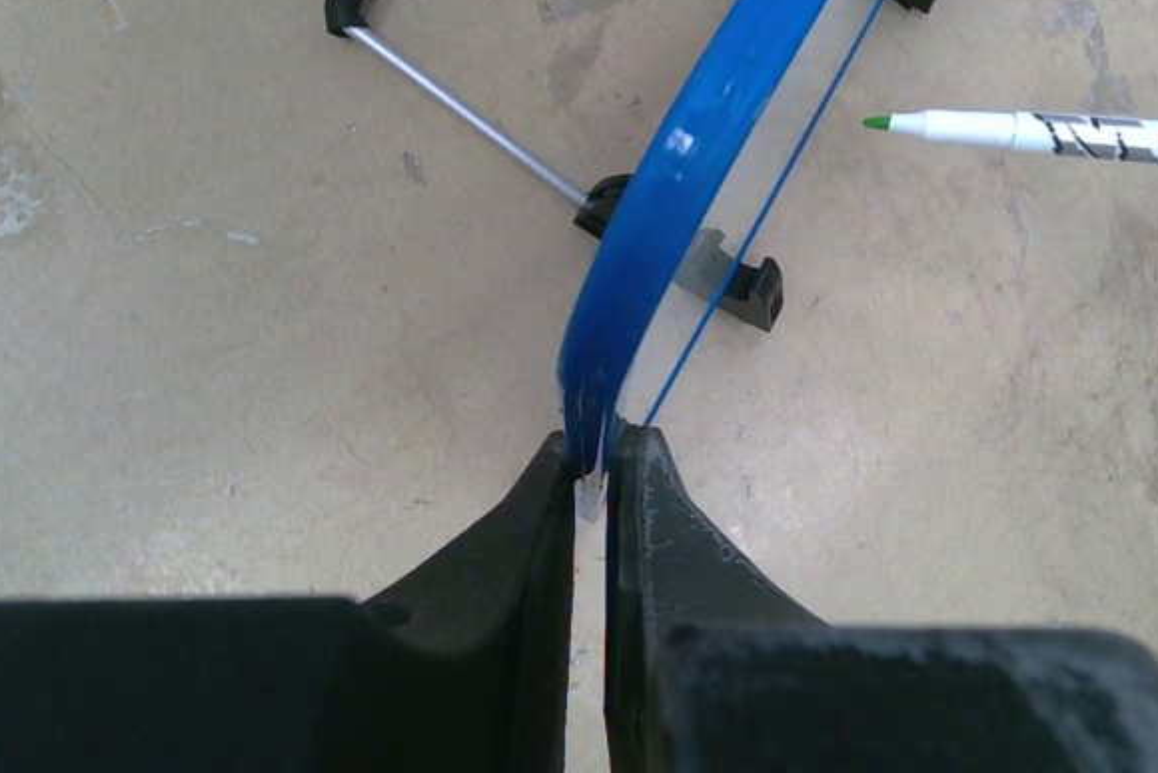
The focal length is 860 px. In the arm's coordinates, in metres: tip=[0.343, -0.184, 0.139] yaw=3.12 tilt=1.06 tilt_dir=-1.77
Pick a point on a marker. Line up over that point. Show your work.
Marker: pixel (1105, 138)
Spot straight below the gripper: (500, 452)
Offset right in the image ≈ 0.120 m
Offset up in the image ≈ 0.071 m
Image right, in the arm's axes = (cos(yaw), sin(yaw)) = (cos(3.12), sin(3.12)) = (-1.000, 0.022)
Image up, in the arm's axes = (-sin(yaw), cos(yaw)) = (-0.022, -1.000)
Move = offset right * image right + offset up * image up = 0.120 * (-1.000, 0.022) + 0.071 * (-0.022, -1.000) = (-0.122, -0.068) m
Goal = tip + move = (0.343, -0.184) + (-0.122, -0.068) = (0.221, -0.252) m
Distance to move = sqrt((-0.122)^2 + (-0.068)^2) = 0.140 m
Lined up to begin with (within 0.02 m)? 0.140 >= 0.02, so no
